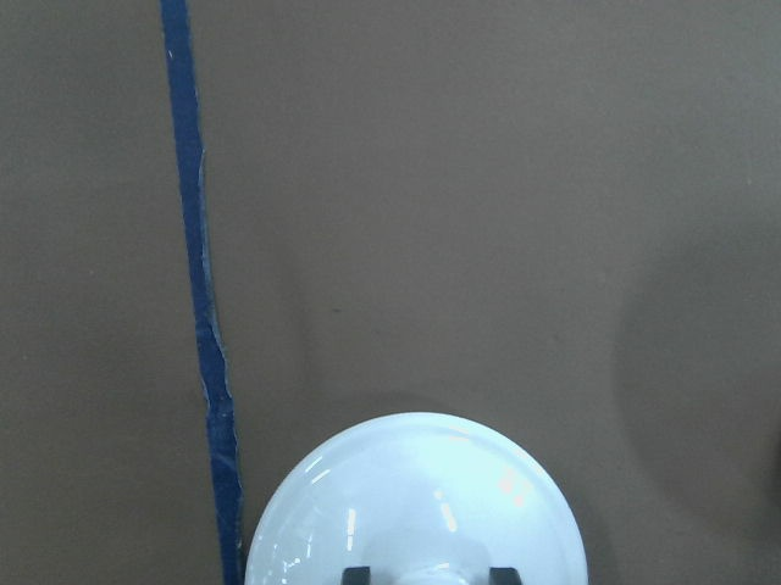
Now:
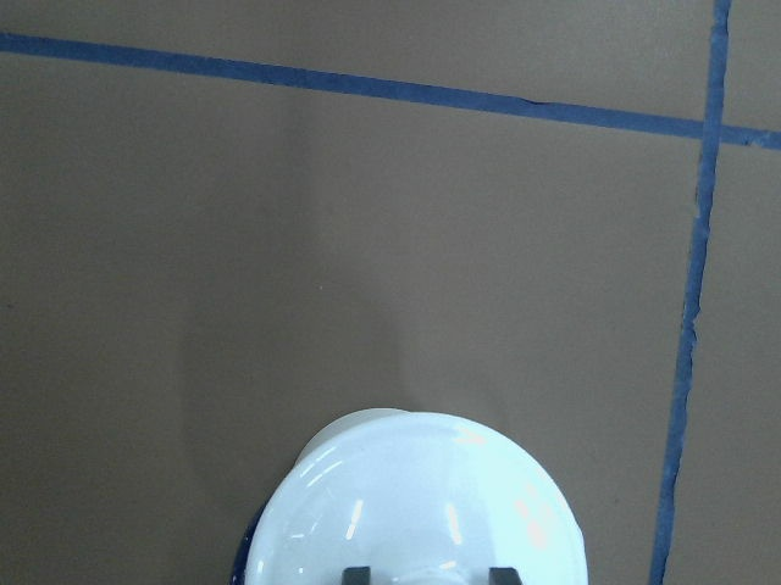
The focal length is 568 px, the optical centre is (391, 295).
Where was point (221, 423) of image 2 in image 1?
[676, 400]
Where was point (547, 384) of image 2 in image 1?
out of view
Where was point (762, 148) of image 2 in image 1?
out of view
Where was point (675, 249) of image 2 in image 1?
out of view
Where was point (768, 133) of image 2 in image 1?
out of view
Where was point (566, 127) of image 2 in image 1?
out of view
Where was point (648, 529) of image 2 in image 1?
out of view
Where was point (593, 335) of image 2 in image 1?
out of view
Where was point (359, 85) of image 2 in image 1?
out of view
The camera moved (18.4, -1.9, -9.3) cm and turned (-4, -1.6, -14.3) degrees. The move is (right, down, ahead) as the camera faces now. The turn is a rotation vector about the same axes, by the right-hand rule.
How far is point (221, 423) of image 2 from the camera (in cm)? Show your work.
Same point in image 1: (676, 400)
Lens distortion: small
Corrected for the turn = (676, 400) rotated by (4, 1.6, 14.3) degrees = (662, 430)
Shift in x = 662 - 221 = 441 px
Pixels from centre = 662 - 391 = 271 px
Depth = (focal length · move right - pixels from centre · move ahead) / shift = (568 · 18.4 - 271 · (-9.3)) / 441 = (10451.2 - (-2520.3)) / 441 = 12971.5 / 441 = 29.4 cm
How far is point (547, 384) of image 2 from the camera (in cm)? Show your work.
Same point in image 1: out of view, so can't triangulate
Estimated depth ≈ 30.1 cm
